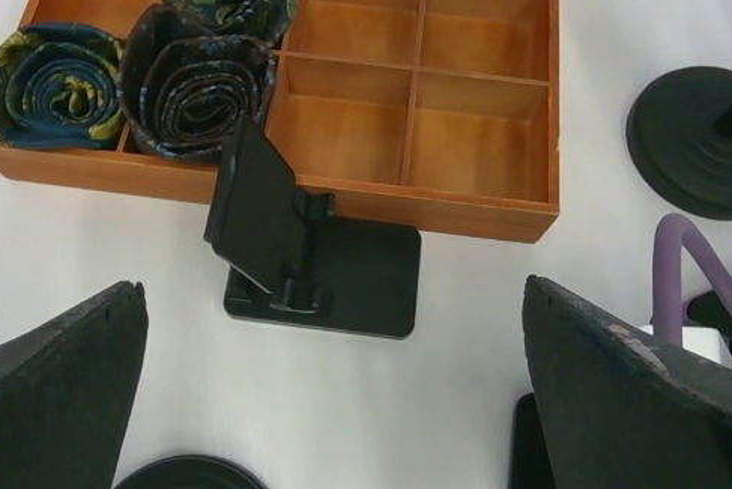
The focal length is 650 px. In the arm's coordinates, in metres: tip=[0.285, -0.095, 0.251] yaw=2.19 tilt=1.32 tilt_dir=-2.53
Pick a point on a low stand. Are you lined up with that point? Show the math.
Low stand: at (319, 294)
Where the gripper would land if it went straight down: (334, 428)
Offset right in the image ≈ -0.007 m
Offset up in the image ≈ 0.063 m
Image right, in the arm's axes = (cos(yaw), sin(yaw)) = (cos(2.19), sin(2.19)) = (-0.580, 0.814)
Image up, in the arm's axes = (-sin(yaw), cos(yaw)) = (-0.814, -0.580)
Move = offset right × image right + offset up × image up = -0.007 × (-0.580, 0.814) + 0.063 × (-0.814, -0.580) = (-0.047, -0.042) m
Goal = tip + move = (0.285, -0.095) + (-0.047, -0.042) = (0.238, -0.137) m
Length of the move = √((-0.047)² + (-0.042)²) = 0.063 m
Lined up (within 0.02 m)? 0.063 ≥ 0.02, so no
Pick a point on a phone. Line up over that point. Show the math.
Phone: at (531, 486)
Where the gripper would land if it went straight down: (334, 428)
Offset right in the image ≈ 0.107 m
Offset up in the image ≈ -0.033 m
Image right, in the arm's axes = (cos(yaw), sin(yaw)) = (cos(2.19), sin(2.19)) = (-0.580, 0.814)
Image up, in the arm's axes = (-sin(yaw), cos(yaw)) = (-0.814, -0.580)
Move = offset right × image right + offset up × image up = 0.107 × (-0.580, 0.814) + (-0.033) × (-0.814, -0.580) = (-0.035, 0.106) m
Goal = tip + move = (0.285, -0.095) + (-0.035, 0.106) = (0.250, 0.011) m
Length of the move = √((-0.035)² + 0.106²) = 0.112 m
Lined up before the move (within 0.02 m)? 0.112 ≥ 0.02, so no
